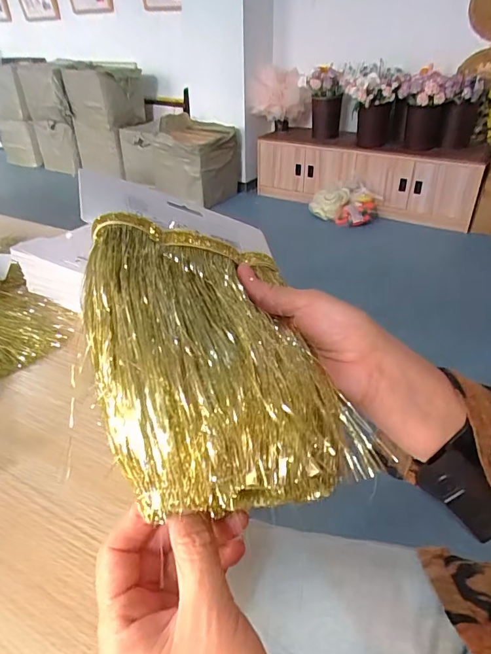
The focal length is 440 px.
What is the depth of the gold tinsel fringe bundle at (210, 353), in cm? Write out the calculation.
Edge pixels: (150, 220), (150, 522)
True span ≈ 17.9 cm
Apparent span = 522 - 220 = 302 px
Distance = focal length × true span / apparent span = 440 × 17.9 / 302 = 26.1 cm
